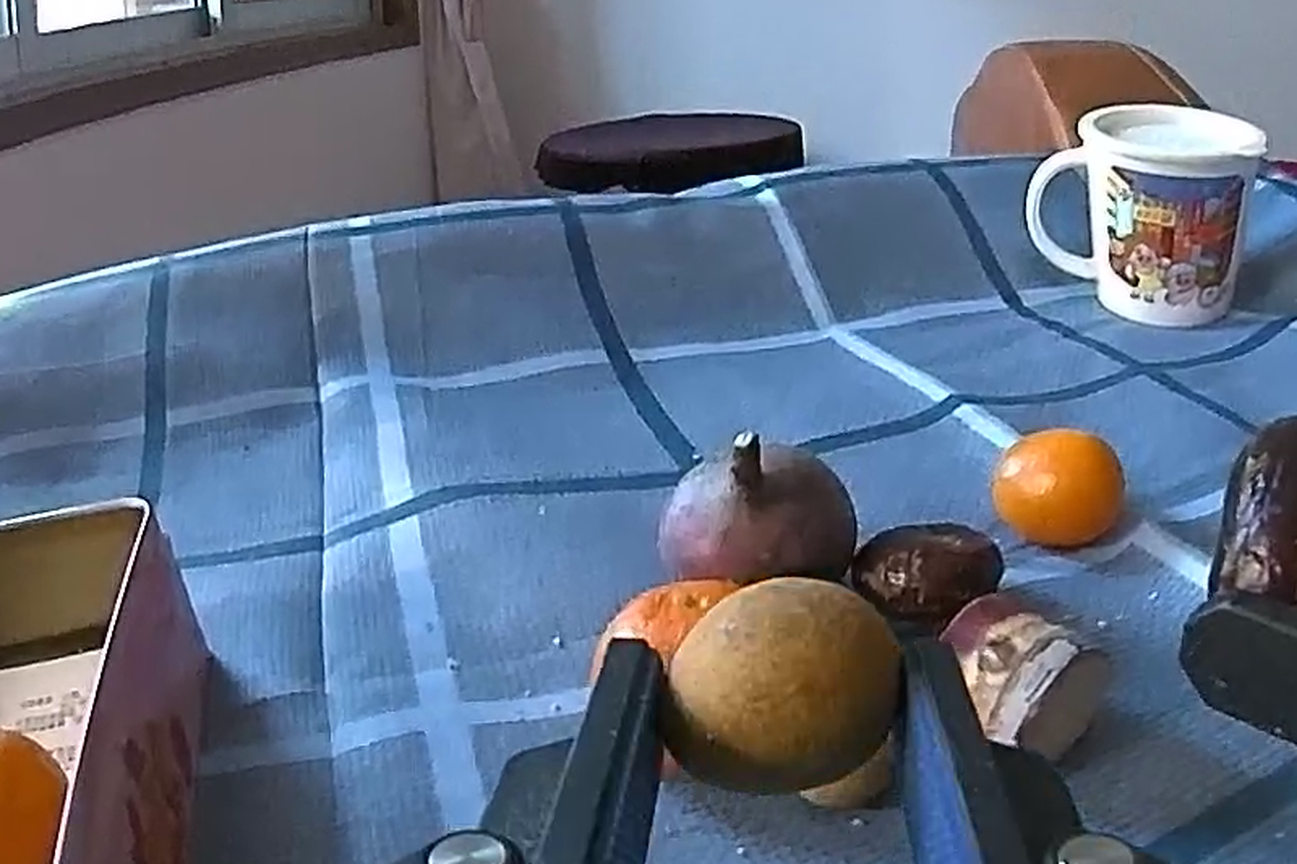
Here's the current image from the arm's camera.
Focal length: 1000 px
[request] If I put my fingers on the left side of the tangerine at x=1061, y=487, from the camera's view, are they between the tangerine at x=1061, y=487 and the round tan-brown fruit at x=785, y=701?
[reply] yes
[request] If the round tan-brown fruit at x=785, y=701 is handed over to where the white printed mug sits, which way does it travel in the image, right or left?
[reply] right
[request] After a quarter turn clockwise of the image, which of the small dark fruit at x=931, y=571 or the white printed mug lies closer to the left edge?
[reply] the small dark fruit
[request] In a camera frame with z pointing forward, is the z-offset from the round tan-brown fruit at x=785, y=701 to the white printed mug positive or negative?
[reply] positive
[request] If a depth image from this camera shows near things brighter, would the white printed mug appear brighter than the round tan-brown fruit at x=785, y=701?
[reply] no
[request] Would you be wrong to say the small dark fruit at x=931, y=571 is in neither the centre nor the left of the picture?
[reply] no
